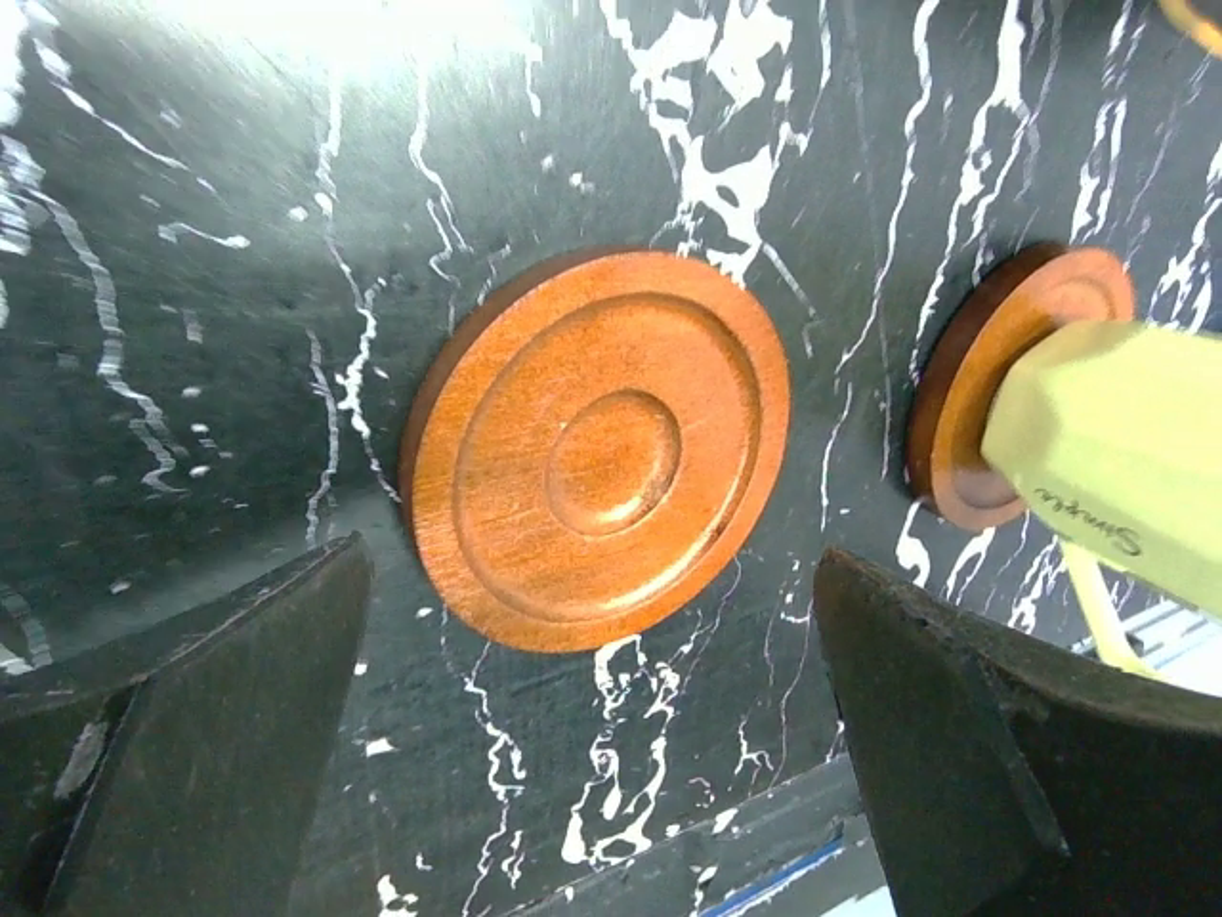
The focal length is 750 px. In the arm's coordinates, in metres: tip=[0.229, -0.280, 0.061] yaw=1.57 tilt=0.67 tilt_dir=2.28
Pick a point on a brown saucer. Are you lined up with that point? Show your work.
Brown saucer: at (600, 419)
Going straight down, the gripper lands at: (507, 481)
Gap right in the image: about 0.027 m
Gap up in the image: about 0.010 m
Image right, in the arm's axes = (cos(yaw), sin(yaw)) = (cos(1.57), sin(1.57)) = (0.001, 1.000)
Image up, in the arm's axes = (-sin(yaw), cos(yaw)) = (-1.000, 0.001)
Move = gap right * image right + gap up * image up = 0.027 * (0.001, 1.000) + 0.010 * (-1.000, 0.001) = (-0.010, 0.027) m
Goal = tip + move = (0.229, -0.280) + (-0.010, 0.027) = (0.219, -0.253) m
Distance to move = sqrt((-0.010)^2 + 0.027^2) = 0.029 m
Lined up (within 0.02 m)? 0.029 >= 0.02, so no
